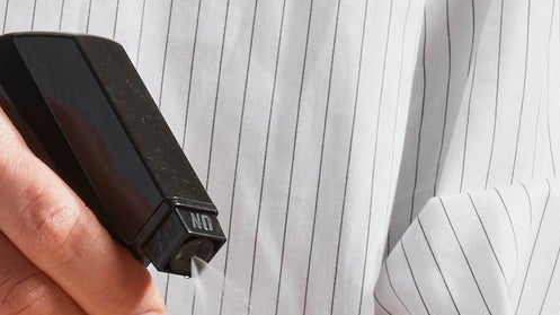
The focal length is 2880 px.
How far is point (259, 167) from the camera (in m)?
1.09
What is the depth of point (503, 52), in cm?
112.0
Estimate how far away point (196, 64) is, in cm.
110.4
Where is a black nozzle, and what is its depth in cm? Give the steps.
Position in the image: (105, 142)
Opposite edges: (7, 35), (209, 260)
Size in pixels = sqrt((209 - 7)^2 + (260 - 35)^2) = 302 px
True size: about 7.7 cm
Depth = focal length * true size / size in pixels = 2880 * 7.7 / 302 = 73.4 cm
